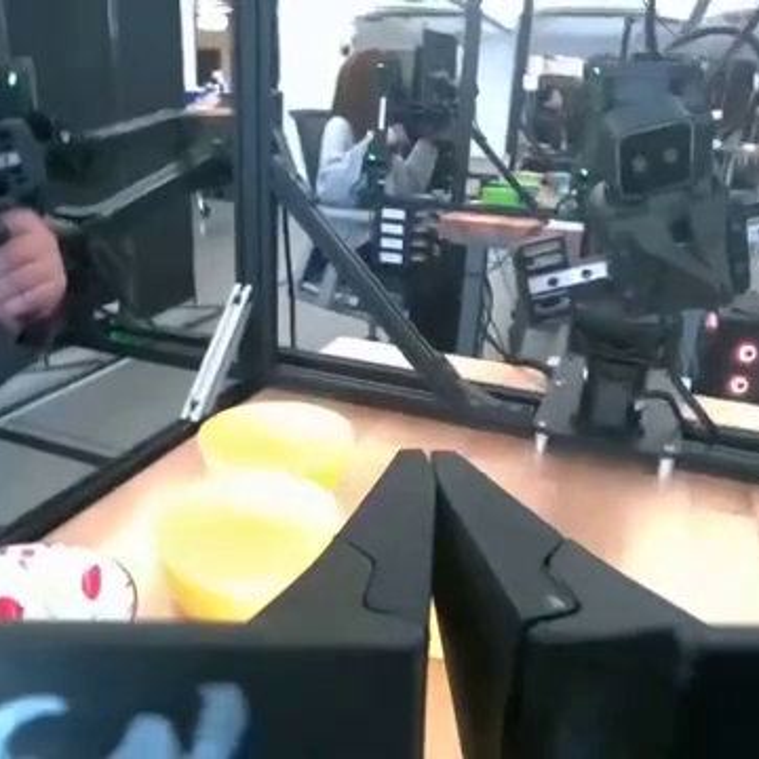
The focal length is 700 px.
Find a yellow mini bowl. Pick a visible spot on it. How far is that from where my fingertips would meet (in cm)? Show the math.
Where the fingertips would meet: pixel (433, 495), depth ≈ 10.9 cm
Yellow mini bowl: pixel (287, 435), depth ≈ 59.8 cm
Ahead = object depth - fingertip depth = 59.8 - 10.9 = 48.9 cm
Right of the fingertips ≈ -7.7 cm
Down from the fingertips ≈ 3.2 cm
Straight-line distance = √(ahead² + right² + down²) = √(48.9² + (-7.7)² + 3.2²) = 49.6 cm
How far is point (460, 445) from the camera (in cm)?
66.8
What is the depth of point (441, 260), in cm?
211.6
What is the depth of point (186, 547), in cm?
45.2
